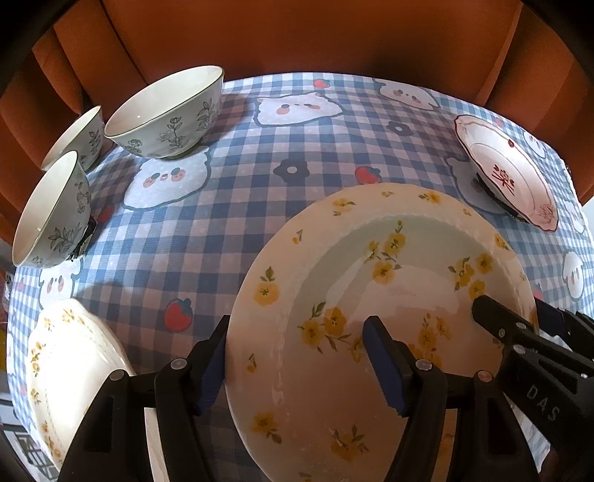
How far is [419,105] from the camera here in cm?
24.0

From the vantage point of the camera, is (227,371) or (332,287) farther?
(332,287)

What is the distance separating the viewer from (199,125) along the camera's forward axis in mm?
158

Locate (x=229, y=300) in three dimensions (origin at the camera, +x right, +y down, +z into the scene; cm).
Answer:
(-4.4, 2.6, 13.9)

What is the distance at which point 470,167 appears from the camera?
0.627ft

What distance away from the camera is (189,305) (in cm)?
13.8

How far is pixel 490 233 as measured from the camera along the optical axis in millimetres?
118

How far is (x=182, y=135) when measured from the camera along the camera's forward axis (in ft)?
0.499

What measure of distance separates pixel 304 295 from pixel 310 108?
8.79 inches

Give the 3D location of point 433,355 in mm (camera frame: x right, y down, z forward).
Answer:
(85, 61, 118)

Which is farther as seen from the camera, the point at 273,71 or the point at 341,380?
the point at 273,71

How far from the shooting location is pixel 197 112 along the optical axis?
0.464 ft

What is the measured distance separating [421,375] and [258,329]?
2.77 inches

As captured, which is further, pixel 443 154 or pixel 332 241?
pixel 443 154

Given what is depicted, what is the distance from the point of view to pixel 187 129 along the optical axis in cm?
15.0

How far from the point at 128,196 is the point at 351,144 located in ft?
0.751

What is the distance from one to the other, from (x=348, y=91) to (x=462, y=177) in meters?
0.187
